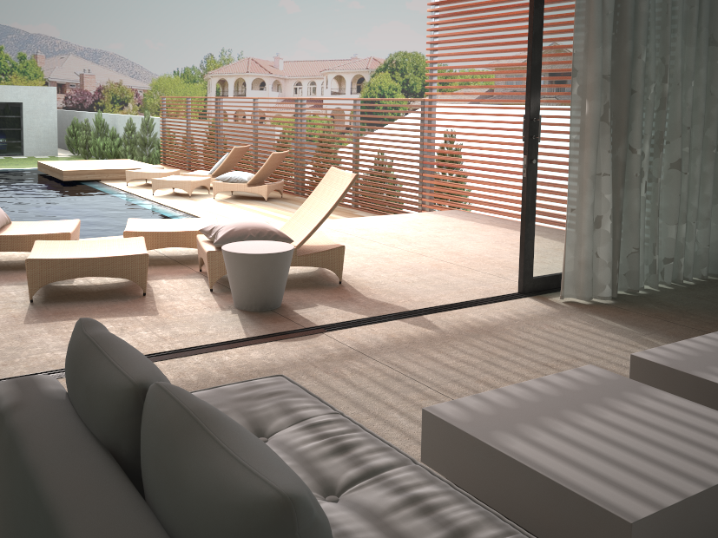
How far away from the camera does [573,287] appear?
532 cm

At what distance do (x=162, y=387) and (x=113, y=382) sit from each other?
0.14 metres

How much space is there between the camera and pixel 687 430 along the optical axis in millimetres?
2639

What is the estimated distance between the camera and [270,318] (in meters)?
4.87

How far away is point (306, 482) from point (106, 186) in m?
13.7

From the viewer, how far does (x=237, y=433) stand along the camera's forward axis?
111 centimetres

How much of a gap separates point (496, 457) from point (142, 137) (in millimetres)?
22312

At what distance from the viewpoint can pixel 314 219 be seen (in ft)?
19.1

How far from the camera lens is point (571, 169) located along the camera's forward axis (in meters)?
5.14

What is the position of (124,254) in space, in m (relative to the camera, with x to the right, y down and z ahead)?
(-1.60, -0.10, 5.33)

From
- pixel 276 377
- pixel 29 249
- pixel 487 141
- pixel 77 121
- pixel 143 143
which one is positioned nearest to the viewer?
pixel 276 377

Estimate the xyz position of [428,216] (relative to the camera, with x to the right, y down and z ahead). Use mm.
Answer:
(847, -640, 9323)

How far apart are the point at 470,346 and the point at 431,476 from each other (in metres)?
2.37

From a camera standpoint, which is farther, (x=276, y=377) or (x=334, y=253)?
(x=334, y=253)

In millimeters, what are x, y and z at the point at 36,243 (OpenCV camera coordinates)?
(-2343, -192, 5660)

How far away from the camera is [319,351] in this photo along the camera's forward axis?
13.8 feet

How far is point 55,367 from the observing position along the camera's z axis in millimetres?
3970

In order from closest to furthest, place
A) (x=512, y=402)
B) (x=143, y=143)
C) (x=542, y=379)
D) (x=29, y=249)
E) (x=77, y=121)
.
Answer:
(x=512, y=402) < (x=542, y=379) < (x=29, y=249) < (x=143, y=143) < (x=77, y=121)

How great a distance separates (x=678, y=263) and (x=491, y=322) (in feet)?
6.36

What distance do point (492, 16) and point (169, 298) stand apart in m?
5.67

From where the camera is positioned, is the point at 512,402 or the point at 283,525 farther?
the point at 512,402

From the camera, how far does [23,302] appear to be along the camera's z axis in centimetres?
517

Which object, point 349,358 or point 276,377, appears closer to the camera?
point 276,377
